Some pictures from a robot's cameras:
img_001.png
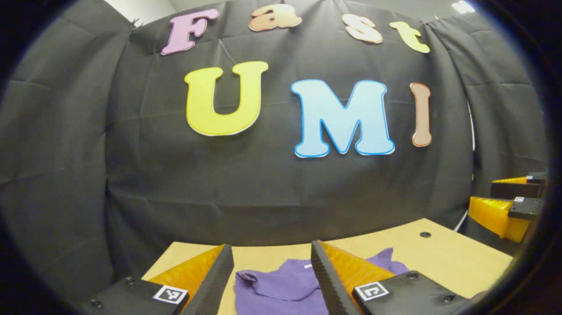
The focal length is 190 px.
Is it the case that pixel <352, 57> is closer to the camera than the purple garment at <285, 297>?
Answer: no
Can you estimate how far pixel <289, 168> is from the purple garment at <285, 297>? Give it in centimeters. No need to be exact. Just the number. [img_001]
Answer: 51
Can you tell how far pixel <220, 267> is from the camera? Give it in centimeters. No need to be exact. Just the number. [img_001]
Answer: 10
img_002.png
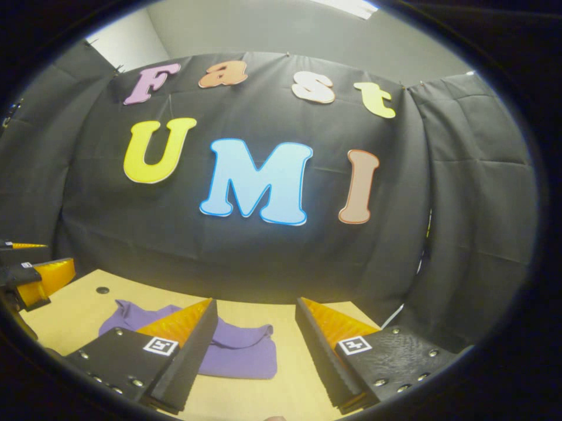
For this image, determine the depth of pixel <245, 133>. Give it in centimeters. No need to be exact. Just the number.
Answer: 60
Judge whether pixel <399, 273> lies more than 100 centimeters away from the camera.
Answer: no
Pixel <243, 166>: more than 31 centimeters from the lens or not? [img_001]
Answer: yes
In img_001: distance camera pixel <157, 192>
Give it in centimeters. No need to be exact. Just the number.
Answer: 70
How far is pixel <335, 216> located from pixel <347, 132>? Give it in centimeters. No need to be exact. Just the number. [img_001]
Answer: 38
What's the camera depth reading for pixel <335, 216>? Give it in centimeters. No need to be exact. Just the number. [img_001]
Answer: 69
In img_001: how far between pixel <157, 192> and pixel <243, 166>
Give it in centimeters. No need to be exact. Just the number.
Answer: 44
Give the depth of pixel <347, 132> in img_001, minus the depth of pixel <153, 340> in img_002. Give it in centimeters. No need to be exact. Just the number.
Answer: 61
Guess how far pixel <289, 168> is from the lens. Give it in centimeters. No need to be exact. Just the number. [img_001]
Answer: 69
